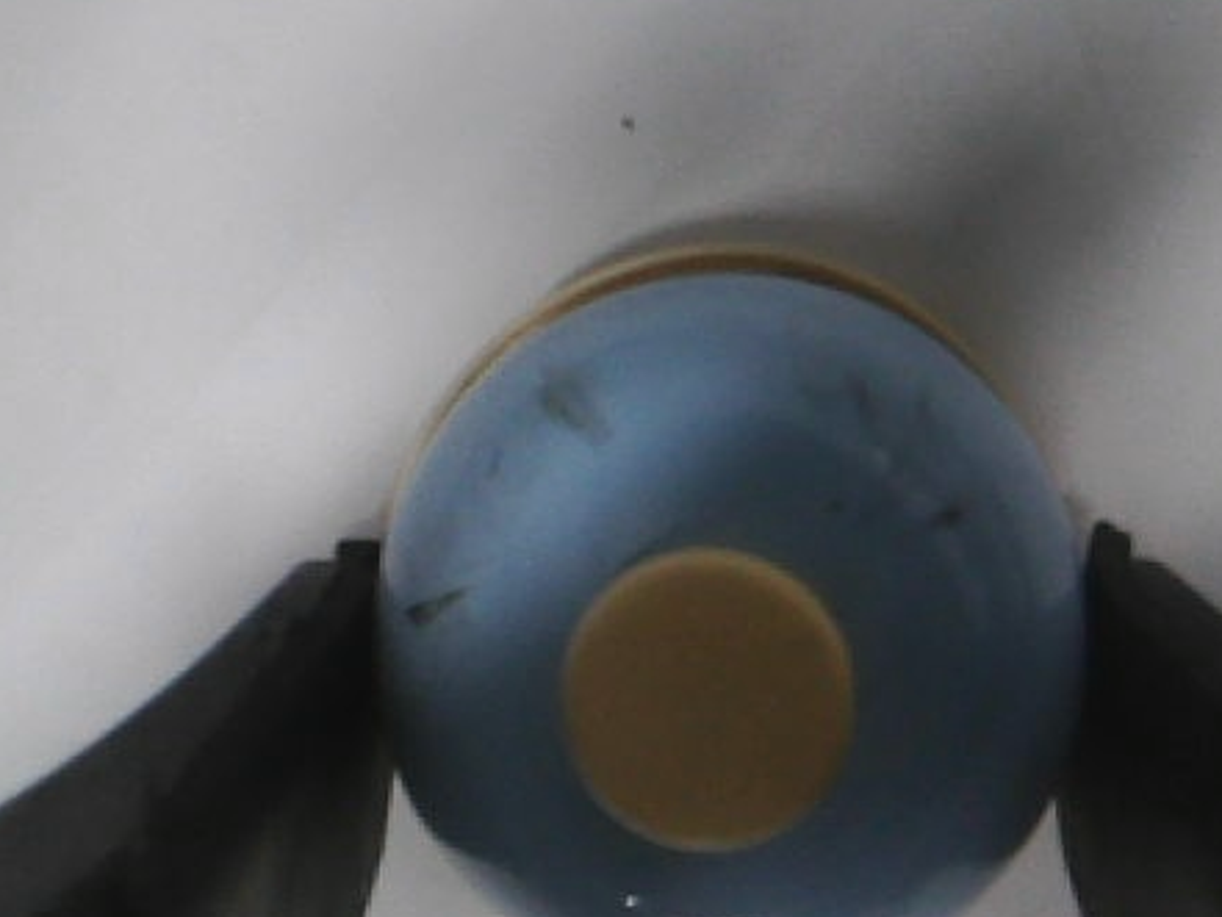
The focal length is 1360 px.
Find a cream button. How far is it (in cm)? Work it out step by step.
Position in the image: (705, 696)
Opposite edges: (707, 549), (707, 851)
Span in the image = 851 - 549 = 302 px
True span: about 2.0 cm
Depth = focal length * true span / span in the image = 1360 * 2.0 / 302 = 9.0 cm
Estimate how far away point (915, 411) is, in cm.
9.9
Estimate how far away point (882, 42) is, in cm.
13.3
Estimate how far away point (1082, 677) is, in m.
0.105
